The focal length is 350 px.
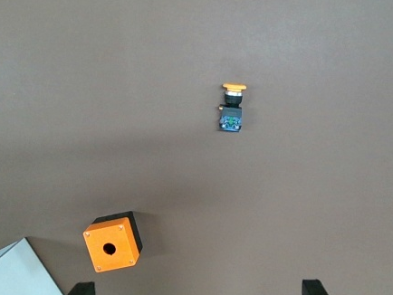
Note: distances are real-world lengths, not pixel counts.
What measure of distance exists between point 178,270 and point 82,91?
369 mm

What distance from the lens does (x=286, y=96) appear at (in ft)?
1.93

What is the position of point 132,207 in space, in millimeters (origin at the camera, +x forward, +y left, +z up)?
(646, 115, -109)

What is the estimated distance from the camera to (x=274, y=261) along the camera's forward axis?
64.8cm

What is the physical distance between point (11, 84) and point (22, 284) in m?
0.34

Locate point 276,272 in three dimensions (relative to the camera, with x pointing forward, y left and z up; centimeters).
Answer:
(65.1, -15.3, -24.0)

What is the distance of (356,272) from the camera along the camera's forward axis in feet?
2.10

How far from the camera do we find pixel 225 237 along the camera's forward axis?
2.116ft

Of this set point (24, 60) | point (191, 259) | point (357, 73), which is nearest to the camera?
point (357, 73)

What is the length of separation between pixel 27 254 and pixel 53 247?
0.04 m

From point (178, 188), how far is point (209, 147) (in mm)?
93

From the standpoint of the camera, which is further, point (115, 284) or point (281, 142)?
point (115, 284)

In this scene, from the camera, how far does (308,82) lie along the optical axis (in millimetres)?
582

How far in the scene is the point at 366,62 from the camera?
0.57 metres

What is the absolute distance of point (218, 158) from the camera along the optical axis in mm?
618

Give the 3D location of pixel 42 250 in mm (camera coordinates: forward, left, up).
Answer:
(674, 290, -196)

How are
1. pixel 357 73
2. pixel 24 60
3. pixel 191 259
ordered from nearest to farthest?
pixel 357 73, pixel 24 60, pixel 191 259

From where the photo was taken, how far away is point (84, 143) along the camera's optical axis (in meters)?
0.63

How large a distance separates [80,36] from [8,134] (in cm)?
21.6

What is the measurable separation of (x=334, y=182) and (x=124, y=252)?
387 millimetres

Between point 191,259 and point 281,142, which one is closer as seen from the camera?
point 281,142

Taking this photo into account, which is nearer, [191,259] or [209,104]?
[209,104]

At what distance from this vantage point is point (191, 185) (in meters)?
0.63
